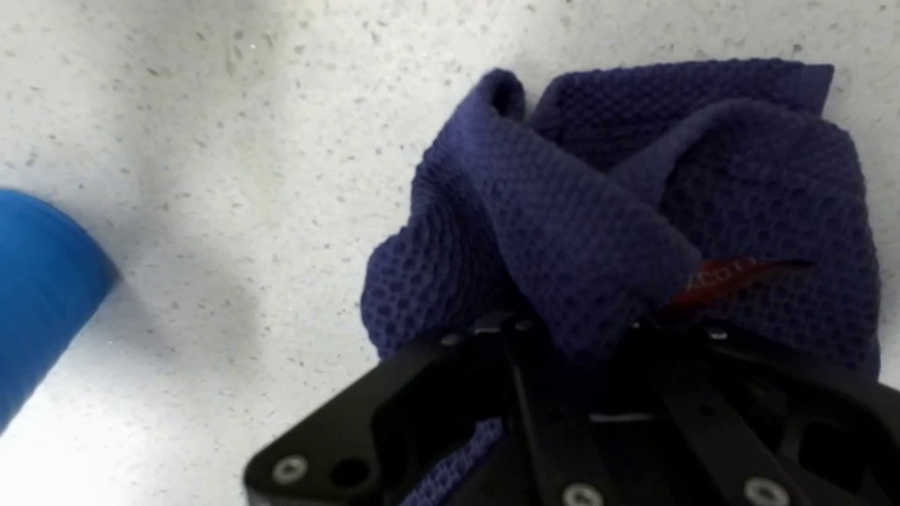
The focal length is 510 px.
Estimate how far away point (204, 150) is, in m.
0.163
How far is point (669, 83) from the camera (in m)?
0.138
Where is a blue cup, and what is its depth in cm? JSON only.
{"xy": [58, 273], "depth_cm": 16.8}
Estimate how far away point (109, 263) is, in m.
0.189
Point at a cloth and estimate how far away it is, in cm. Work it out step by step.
Pixel: (673, 166)
Endpoints: (411, 201), (867, 220)
Apparent span = sqrt((867 - 411)^2 + (220 - 201)^2) = 456 px
True span: about 12.5 cm
Depth = focal length * true span / apparent span = 510 * 12.5 / 456 = 14.0 cm
